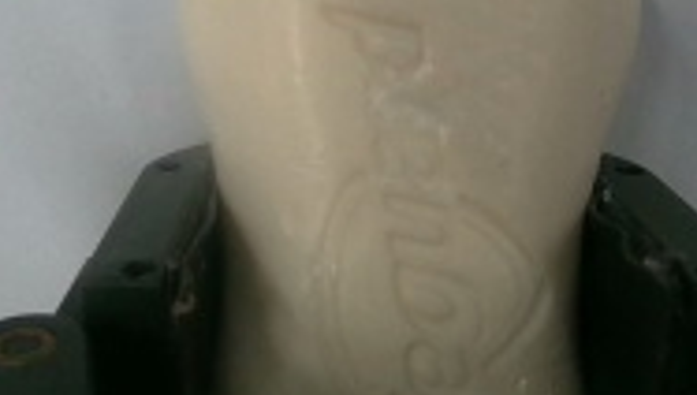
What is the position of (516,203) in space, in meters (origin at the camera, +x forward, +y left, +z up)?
(0.073, -0.015, 0.000)

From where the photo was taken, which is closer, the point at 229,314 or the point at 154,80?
the point at 229,314

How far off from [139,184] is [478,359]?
0.04 m

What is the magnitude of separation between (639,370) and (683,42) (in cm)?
5.6

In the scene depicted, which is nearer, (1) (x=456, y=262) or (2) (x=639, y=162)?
(1) (x=456, y=262)

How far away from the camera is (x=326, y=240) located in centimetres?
7.2

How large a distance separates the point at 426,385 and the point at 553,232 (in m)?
0.02

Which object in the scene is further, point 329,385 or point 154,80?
point 154,80

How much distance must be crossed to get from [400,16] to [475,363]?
3.1 cm

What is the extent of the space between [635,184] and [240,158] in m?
0.04

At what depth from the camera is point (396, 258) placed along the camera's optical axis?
71 millimetres

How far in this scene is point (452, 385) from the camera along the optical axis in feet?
0.24

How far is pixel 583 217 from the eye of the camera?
85 millimetres

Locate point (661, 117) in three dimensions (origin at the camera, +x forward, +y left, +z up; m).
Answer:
(0.113, -0.043, 0.011)

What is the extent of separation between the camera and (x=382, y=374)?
0.238 feet

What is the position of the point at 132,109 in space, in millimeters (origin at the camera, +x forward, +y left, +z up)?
(110, 30, 12)

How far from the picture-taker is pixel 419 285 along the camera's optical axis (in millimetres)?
72

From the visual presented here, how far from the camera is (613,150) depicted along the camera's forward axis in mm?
113

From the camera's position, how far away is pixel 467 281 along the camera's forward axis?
7.2 cm

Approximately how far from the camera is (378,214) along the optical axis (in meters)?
0.07
